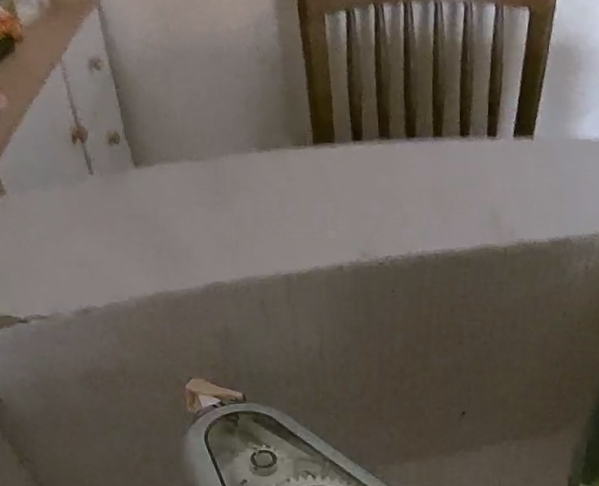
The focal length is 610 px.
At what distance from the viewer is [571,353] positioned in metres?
0.224

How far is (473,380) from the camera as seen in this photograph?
22.5 centimetres

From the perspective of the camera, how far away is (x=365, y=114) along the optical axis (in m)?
1.081

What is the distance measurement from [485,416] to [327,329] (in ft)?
0.288

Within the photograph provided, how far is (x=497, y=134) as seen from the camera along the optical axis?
112.4 cm

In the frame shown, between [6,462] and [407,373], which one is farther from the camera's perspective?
[407,373]

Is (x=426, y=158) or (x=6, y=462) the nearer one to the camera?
(x=6, y=462)

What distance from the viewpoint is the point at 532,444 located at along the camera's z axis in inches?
9.84

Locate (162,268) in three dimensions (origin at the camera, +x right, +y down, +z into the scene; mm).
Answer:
(-84, 14, 370)

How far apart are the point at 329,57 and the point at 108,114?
0.372m

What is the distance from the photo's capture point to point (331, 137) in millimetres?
1064

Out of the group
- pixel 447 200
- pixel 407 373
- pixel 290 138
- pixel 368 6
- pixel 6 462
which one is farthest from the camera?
pixel 290 138

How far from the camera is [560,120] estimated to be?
1211 mm

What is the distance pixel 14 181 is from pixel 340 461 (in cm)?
48.1

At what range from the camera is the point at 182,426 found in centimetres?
21.7

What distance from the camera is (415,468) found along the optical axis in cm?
24.5

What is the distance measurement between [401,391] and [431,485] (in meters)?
0.049

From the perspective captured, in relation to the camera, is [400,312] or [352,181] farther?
[352,181]

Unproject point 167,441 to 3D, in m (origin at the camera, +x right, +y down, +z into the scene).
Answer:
(-0.051, 0.074, 0.220)

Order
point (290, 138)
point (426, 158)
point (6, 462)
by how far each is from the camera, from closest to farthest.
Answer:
point (6, 462), point (426, 158), point (290, 138)

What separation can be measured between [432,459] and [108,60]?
3.101 ft

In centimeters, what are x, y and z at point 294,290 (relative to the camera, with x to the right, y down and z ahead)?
(-0.1, 1.5, 19.4)

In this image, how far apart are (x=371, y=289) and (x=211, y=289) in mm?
51
